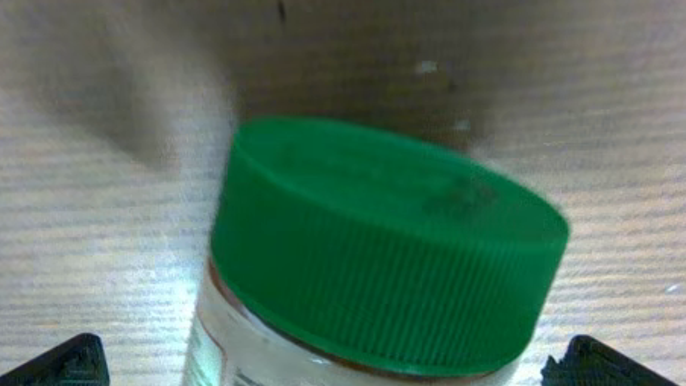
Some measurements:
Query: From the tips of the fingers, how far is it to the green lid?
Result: 32 millimetres
